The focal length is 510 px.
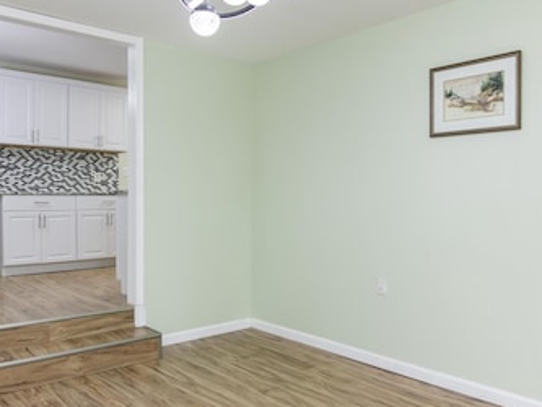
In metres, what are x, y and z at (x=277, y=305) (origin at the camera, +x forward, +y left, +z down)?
(4.44, -0.06, 0.89)

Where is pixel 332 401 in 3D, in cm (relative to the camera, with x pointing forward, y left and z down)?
(301, -37, 118)

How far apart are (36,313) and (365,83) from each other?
9.91ft

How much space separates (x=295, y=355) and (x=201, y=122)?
206 centimetres

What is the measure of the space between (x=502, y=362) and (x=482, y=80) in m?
1.66

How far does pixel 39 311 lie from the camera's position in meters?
3.96

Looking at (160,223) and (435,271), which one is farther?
(160,223)

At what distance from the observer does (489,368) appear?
299cm

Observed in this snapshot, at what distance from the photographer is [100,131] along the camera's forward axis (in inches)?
245

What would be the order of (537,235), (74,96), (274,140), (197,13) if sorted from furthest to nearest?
(74,96) → (274,140) → (537,235) → (197,13)

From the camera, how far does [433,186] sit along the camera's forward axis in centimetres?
326

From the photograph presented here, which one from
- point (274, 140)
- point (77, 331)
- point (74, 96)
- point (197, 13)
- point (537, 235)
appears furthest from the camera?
point (74, 96)

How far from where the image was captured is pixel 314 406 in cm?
294

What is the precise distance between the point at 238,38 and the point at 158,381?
2530 mm

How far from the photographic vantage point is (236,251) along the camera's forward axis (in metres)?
4.61

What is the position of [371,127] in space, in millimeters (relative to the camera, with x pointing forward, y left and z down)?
(3652, -730, -546)

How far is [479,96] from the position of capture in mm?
3012

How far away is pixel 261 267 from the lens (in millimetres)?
4601

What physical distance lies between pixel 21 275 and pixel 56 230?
0.63 m

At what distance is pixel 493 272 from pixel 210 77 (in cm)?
276

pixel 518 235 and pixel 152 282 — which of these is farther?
pixel 152 282

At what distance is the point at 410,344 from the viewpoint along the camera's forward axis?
340 centimetres

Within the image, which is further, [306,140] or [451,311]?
[306,140]
